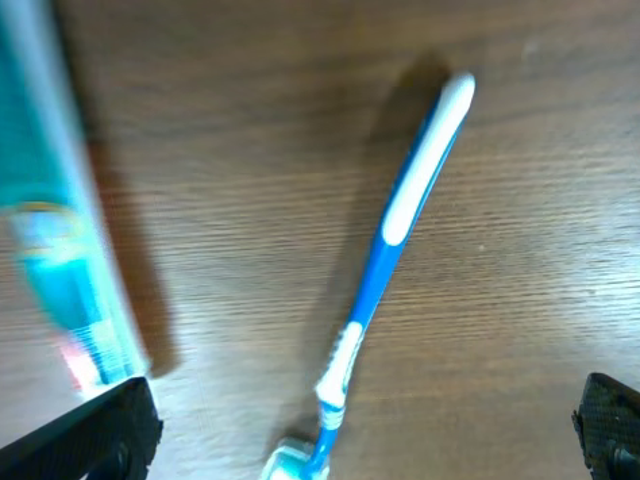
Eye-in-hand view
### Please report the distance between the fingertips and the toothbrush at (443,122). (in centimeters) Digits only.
7.1

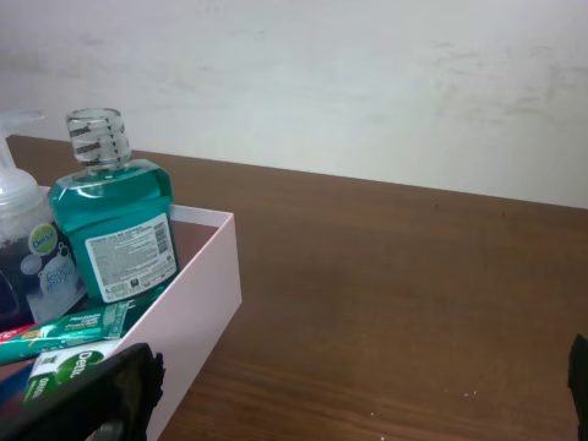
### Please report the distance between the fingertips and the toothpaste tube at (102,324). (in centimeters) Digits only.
25.7

